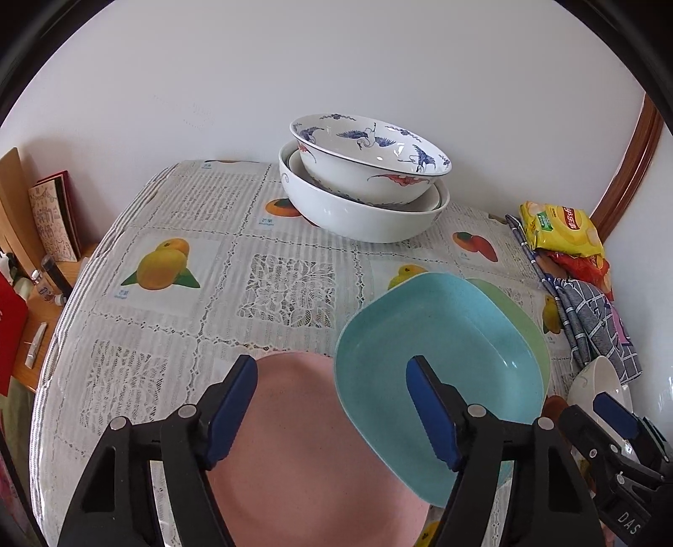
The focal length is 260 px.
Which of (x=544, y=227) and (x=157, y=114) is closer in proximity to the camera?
(x=157, y=114)

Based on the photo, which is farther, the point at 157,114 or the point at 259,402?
the point at 157,114

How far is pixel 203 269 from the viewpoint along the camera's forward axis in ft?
0.72

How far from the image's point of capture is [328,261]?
253mm

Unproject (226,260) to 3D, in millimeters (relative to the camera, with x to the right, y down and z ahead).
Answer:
(-101, -31, 229)

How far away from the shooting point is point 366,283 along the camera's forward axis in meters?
0.24

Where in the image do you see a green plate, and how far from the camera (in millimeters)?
[517,316], 225 millimeters

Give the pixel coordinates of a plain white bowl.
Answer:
[597,383]

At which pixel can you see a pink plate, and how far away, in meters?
[303, 442], 0.147 meters

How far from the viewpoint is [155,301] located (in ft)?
0.62

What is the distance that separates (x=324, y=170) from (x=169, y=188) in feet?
0.76

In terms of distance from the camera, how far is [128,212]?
247mm

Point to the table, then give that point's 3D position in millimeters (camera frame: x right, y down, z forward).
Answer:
[168,337], at (-129, 35, 173)

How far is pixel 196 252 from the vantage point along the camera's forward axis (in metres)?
0.23

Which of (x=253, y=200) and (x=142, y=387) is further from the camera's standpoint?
(x=253, y=200)

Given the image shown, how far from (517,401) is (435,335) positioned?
0.279 ft

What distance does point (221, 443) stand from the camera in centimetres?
6.6

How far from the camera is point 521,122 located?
11.21 inches

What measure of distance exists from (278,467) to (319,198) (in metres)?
0.21

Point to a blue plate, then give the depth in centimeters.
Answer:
[438, 354], 17.3 centimeters

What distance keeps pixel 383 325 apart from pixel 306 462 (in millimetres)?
104

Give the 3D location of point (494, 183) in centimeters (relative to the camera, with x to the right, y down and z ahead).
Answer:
(30.4, -20.6, 38.5)
